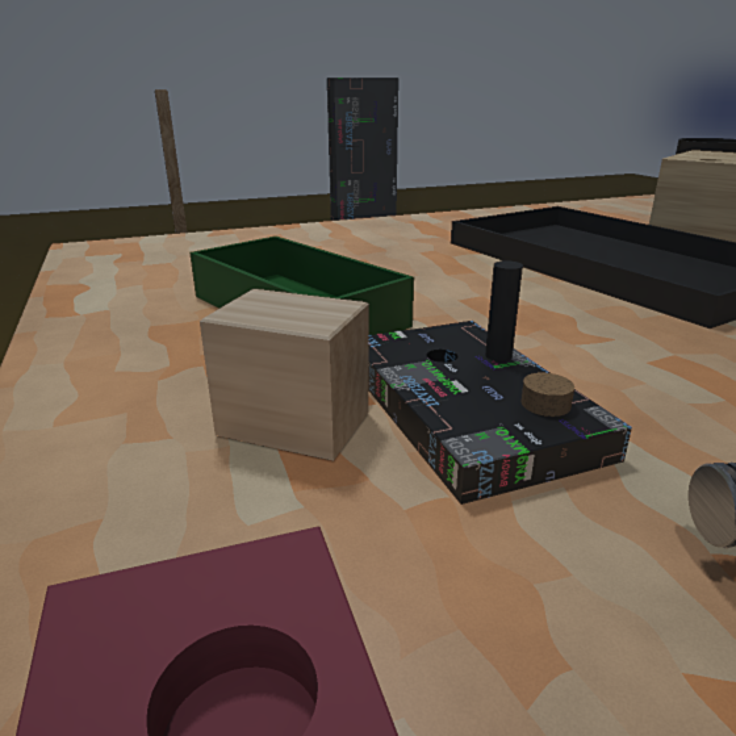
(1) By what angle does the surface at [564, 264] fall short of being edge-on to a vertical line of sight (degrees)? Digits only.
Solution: 0
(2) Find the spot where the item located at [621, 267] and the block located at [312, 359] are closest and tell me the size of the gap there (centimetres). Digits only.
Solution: 24.0
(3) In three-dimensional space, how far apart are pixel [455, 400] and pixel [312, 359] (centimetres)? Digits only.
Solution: 6.9
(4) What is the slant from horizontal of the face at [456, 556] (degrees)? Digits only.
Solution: 0
